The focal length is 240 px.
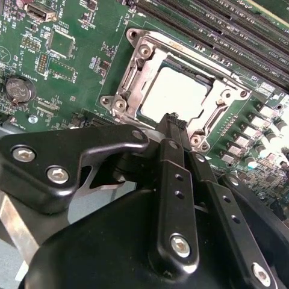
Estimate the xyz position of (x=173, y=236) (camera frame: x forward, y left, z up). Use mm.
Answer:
(66, -8, -26)

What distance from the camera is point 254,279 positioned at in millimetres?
61

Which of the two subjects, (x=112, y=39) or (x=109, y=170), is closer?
(x=109, y=170)

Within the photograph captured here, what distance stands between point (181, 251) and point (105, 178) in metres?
0.056

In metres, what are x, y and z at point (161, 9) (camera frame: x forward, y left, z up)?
(0.154, -0.011, 0.088)

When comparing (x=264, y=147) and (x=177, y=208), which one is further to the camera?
(x=264, y=147)

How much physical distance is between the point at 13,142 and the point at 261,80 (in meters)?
0.170

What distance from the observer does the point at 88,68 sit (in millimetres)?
184

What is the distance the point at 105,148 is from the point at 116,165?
0.017 m

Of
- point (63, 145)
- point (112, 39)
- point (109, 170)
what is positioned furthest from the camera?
point (112, 39)

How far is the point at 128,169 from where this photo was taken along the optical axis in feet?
0.375

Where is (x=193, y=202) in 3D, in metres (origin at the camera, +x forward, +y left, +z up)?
(0.083, -0.017, -0.020)

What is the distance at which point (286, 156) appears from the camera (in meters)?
0.207

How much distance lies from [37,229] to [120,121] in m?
0.142

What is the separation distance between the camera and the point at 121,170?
0.113 meters

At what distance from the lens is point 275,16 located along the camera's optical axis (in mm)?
149

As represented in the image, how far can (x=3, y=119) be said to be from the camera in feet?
0.699

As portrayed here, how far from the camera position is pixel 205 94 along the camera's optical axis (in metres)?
0.178

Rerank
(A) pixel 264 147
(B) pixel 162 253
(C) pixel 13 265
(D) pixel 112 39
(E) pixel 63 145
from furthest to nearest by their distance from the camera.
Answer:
(A) pixel 264 147 > (D) pixel 112 39 > (C) pixel 13 265 > (E) pixel 63 145 > (B) pixel 162 253

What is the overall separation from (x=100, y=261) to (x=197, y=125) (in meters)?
0.152

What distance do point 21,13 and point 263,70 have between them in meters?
0.176

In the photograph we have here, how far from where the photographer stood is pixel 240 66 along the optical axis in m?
0.168

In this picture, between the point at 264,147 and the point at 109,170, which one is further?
the point at 264,147
